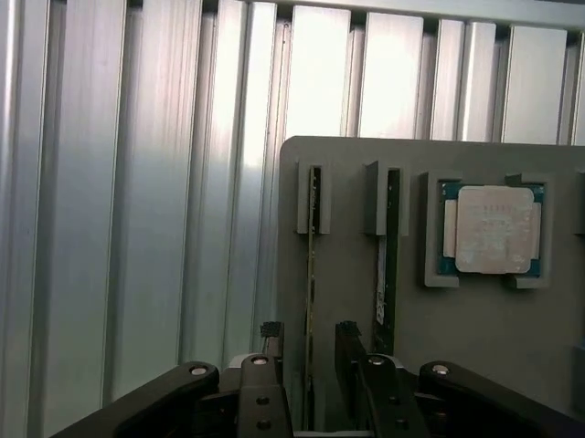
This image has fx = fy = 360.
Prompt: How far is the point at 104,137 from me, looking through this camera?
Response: 19.1 centimeters

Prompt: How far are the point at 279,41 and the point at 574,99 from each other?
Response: 16.6 centimeters

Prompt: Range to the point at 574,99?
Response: 19.7 centimeters

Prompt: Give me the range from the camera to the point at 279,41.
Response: 19.5 centimeters

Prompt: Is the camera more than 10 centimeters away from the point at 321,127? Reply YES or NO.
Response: YES

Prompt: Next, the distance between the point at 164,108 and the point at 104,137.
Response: 3.6 centimeters

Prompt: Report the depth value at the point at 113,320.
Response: 19.3 centimeters

